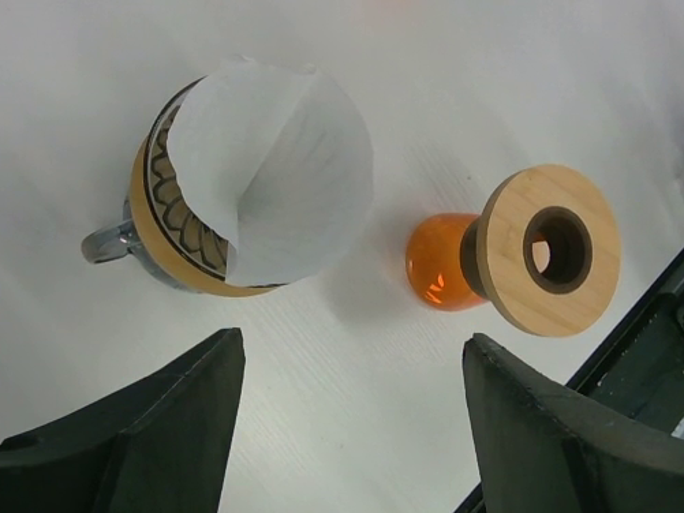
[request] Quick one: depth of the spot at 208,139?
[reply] 267 millimeters, roughly.
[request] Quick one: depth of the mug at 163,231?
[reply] About 252 millimeters.
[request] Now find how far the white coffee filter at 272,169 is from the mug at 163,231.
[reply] Looks like 84 millimeters.
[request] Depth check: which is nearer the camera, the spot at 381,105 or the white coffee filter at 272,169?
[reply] The white coffee filter at 272,169 is closer to the camera.
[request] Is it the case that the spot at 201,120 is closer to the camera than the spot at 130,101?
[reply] Yep
